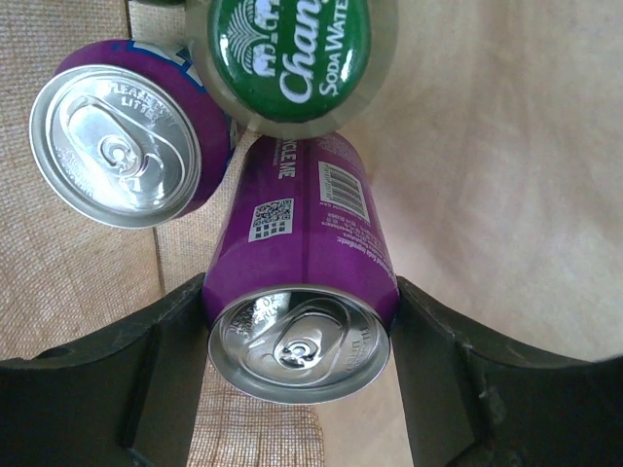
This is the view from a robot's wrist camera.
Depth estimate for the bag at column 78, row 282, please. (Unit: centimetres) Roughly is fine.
Approx. 20 cm.
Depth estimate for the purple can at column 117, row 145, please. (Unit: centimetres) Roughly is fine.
Approx. 12 cm.
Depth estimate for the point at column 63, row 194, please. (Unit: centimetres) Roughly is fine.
Approx. 13 cm.
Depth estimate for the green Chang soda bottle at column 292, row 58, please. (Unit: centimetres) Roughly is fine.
Approx. 6 cm.
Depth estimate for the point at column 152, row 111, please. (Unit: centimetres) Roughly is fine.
Approx. 11 cm.
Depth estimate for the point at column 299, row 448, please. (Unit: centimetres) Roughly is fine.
Approx. 21 cm.
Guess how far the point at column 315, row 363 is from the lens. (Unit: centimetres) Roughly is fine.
Approx. 12 cm.
